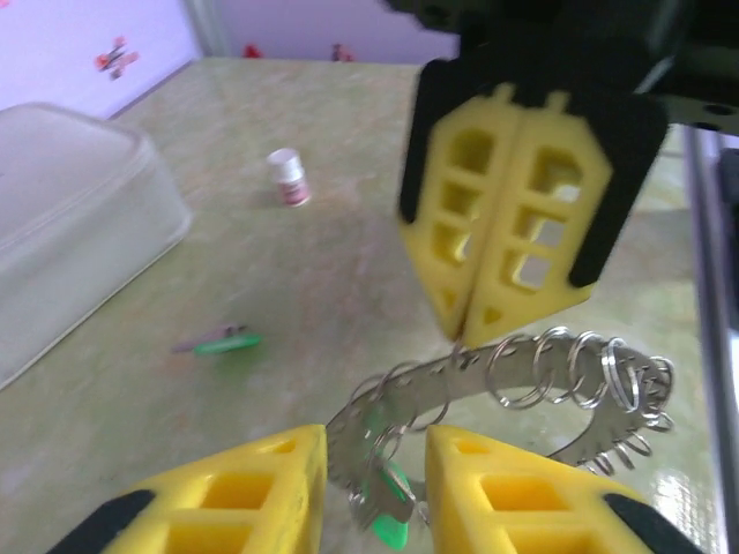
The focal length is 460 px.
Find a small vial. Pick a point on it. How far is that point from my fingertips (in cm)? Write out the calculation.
Where the fingertips would meet: at (374, 418), depth: about 9.5 cm
Small vial: at (285, 167), depth: about 41.8 cm
Ahead = object depth - fingertip depth = 41.8 - 9.5 = 32.3 cm
Right of the fingertips: about -7.8 cm
Down from the fingertips: about -13.0 cm
Distance = sqrt(ahead^2 + right^2 + down^2) = sqrt(32.3^2 + (-7.8)^2 + (-13.0)^2) = 35.7 cm
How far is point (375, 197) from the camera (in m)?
0.44
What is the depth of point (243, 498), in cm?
7.3
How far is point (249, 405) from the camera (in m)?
0.31
